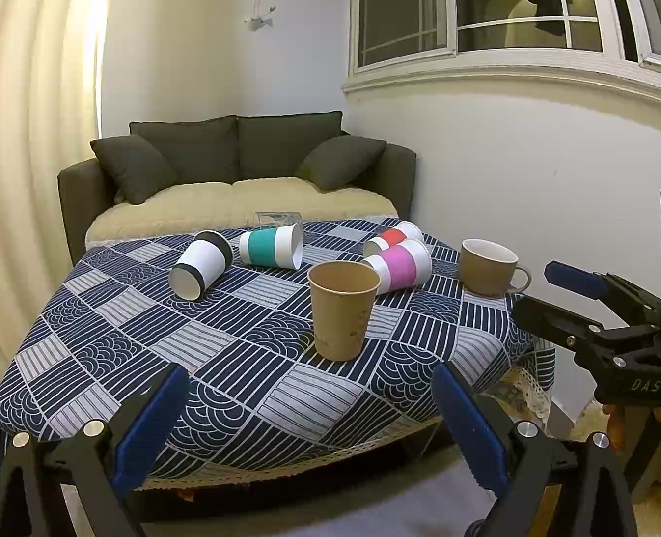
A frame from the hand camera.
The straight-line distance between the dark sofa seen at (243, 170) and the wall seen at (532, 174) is 1256 millimetres.
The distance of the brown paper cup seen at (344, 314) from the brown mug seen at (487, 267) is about 275 millimetres.
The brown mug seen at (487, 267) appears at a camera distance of 421 millimetres.
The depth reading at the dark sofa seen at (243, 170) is 1415 millimetres.
